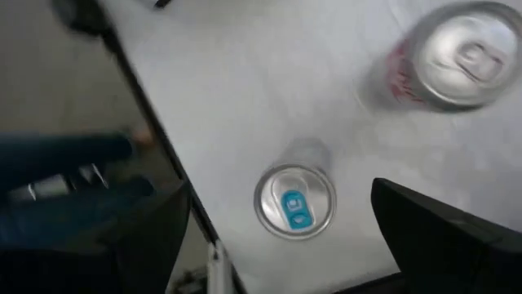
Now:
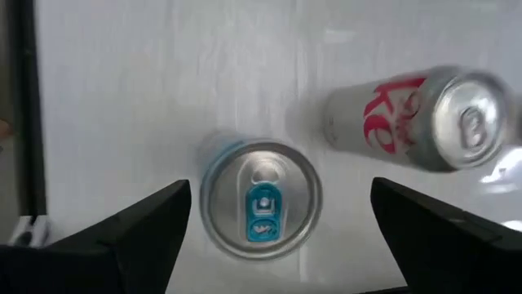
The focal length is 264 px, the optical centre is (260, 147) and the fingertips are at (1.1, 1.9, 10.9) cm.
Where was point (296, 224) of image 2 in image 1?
[323, 211]
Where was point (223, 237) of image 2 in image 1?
[279, 230]
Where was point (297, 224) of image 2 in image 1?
[324, 210]
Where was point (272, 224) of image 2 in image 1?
[304, 215]
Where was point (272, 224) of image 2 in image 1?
[304, 216]
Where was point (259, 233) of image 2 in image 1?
[298, 223]
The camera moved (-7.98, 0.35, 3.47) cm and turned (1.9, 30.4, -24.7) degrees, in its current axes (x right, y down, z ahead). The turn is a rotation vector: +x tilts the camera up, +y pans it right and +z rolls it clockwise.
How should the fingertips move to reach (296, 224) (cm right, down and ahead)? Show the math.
Match in image 1: (323, 211)
Lens distortion: small
Without the rotation = (323, 211) rotated by (-1.9, -30.4, 24.7) degrees = (146, 214)
Shift in x = 146 - 296 = -150 px
Pixels from centre = 146 - 260 = -114 px
Depth = (focal length * move right - pixels from centre * move ahead) / shift = (264 * (-7.98) - (-114) * 3.47) / (-150) = (-2106.72 - (-395.58)) / (-150) = -1711.14 / (-150) = 11.4 cm
Right of the camera = (x - centre x) * depth / focal length = (296 - 260) * 11.4 / 264 = 1.6 cm
Down from the camera = (y - centre y) * depth / focal length = (224 - 147) * 11.4 / 264 = 3.3 cm
Offset = (right, down, depth) - fingertips = (1.6, 3.3, 11.4) - (1.1, 1.9, 10.9) = (0.5, 1.4, 0.5) cm
Between the fingers? maybe
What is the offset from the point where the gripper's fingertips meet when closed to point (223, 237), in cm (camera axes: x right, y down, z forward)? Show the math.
Match in image 1: (279, 230)
Lens distortion: small
Without the rotation = (279, 230) rotated by (-1.9, -30.4, 24.7) degrees = (86, 220)
Shift in x = 86 - 223 = -137 px
Pixels from centre = 86 - 260 = -174 px
Depth = (focal length * move right - pixels from centre * move ahead) / shift = (264 * (-7.98) - (-174) * 3.47) / (-137) = (-2106.72 - (-603.78)) / (-137) = -1502.94 / (-137) = 11.0 cm
Right of the camera = (x - centre x) * depth / focal length = (223 - 260) * 11.0 / 264 = -1.5 cm
Down from the camera = (y - centre y) * depth / focal length = (237 - 147) * 11.0 / 264 = 3.8 cm
Offset = (right, down, depth) - fingertips = (-1.5, 3.8, 11.0) - (1.1, 1.9, 10.9) = (-2.6, 1.9, 0.1) cm
Between the fingers? no
